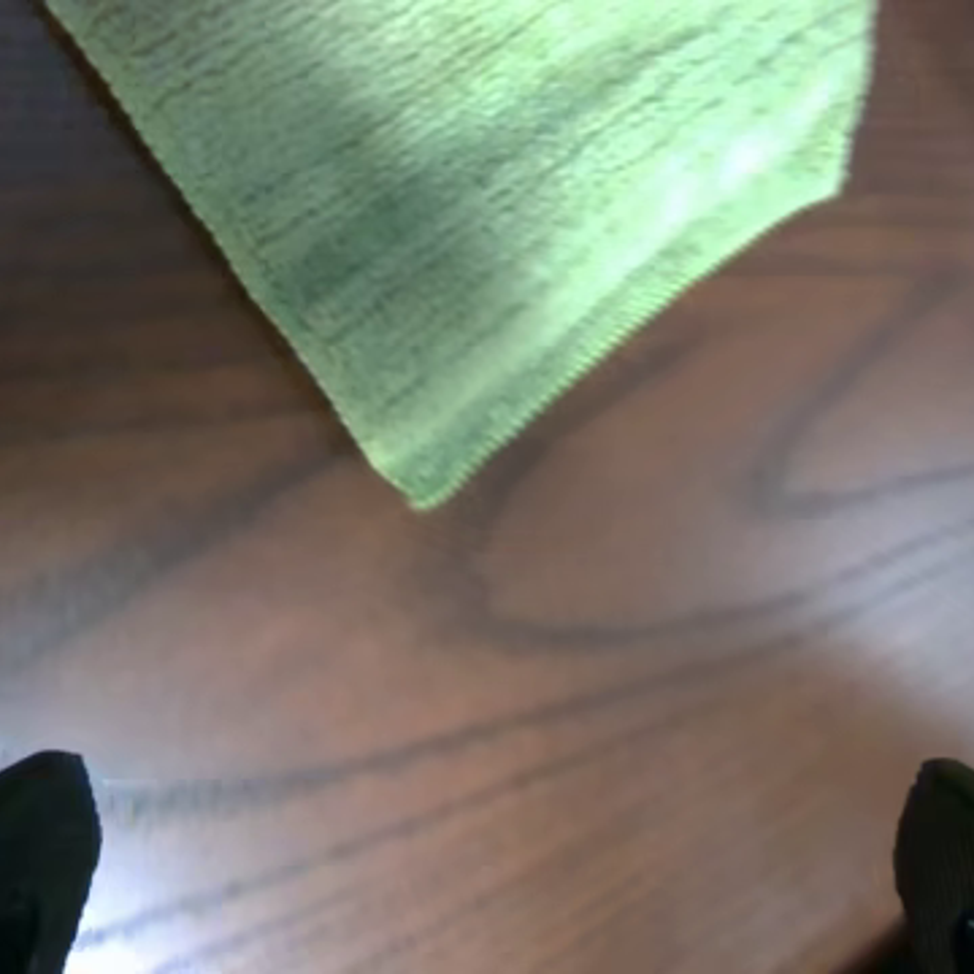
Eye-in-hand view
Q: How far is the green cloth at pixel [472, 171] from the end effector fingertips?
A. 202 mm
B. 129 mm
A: B
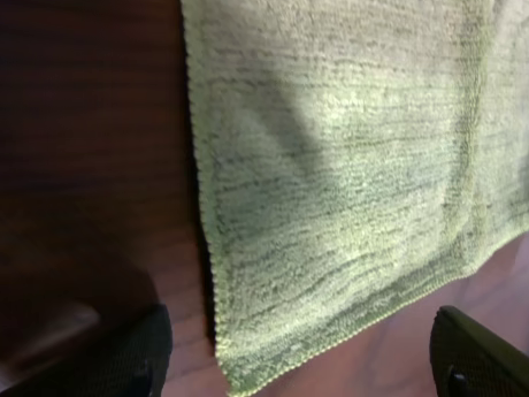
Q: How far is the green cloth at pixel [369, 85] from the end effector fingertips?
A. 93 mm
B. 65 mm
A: A
